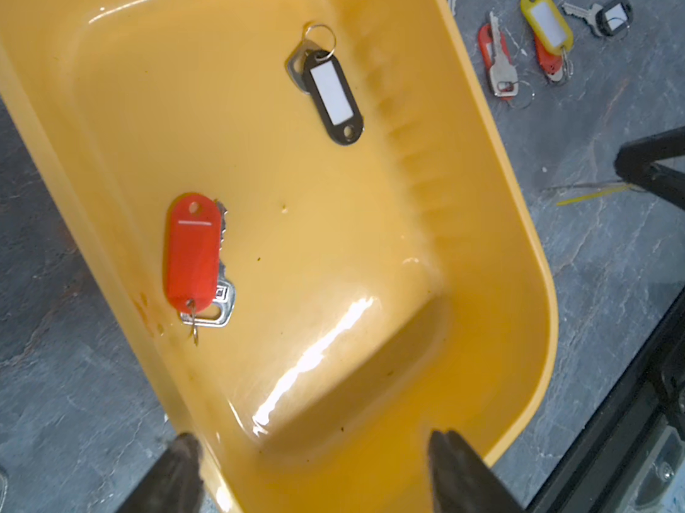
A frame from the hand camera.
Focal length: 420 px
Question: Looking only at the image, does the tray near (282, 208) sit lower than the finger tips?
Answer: no

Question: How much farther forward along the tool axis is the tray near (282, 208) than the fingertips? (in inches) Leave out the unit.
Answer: 5.0

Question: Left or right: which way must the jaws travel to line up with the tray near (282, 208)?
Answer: left

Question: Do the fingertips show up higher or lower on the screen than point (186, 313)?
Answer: lower

